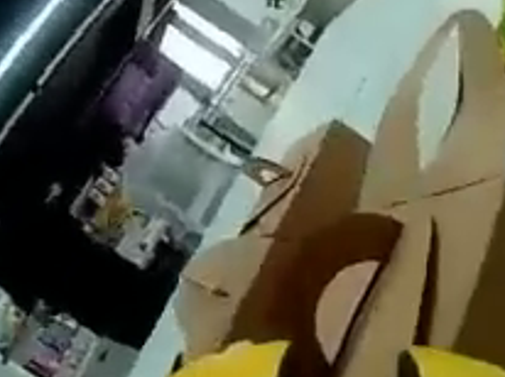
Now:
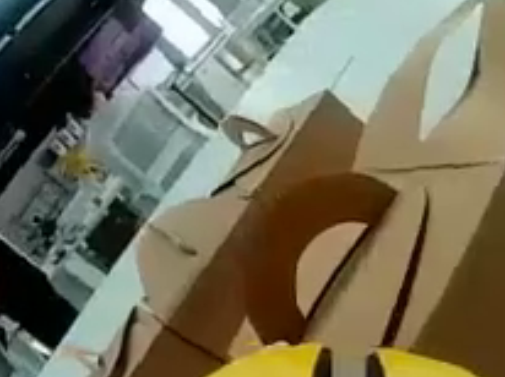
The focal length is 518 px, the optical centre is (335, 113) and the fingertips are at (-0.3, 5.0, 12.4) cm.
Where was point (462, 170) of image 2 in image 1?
[464, 192]
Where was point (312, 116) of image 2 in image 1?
[322, 147]
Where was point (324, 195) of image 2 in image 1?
[334, 238]
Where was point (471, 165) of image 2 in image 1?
[473, 185]
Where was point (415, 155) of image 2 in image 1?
[417, 184]
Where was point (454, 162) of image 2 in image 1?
[456, 185]
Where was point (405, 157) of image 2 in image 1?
[408, 188]
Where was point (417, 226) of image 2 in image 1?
[427, 257]
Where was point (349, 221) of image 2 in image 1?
[361, 261]
